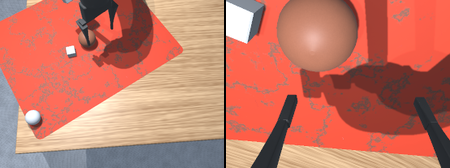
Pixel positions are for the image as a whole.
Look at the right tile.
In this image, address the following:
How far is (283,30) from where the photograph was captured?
107 millimetres

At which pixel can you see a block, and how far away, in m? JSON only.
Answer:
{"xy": [236, 15], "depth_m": 0.128}

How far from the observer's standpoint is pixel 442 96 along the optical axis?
7.99 inches

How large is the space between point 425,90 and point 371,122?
0.264ft

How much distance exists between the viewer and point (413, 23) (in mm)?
148

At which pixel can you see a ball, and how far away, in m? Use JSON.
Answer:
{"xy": [317, 31], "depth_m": 0.100}

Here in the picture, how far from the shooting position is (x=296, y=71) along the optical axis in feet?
0.616

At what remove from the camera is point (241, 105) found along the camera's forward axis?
22.6 cm

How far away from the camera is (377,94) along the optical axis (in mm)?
205

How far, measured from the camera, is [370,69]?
0.182 metres

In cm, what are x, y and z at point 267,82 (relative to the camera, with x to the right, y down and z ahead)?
(-7.6, -0.3, 20.0)

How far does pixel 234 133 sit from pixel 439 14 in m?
0.288

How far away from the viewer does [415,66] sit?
0.177 m

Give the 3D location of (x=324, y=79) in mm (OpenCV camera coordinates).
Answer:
(-14, -5, 194)
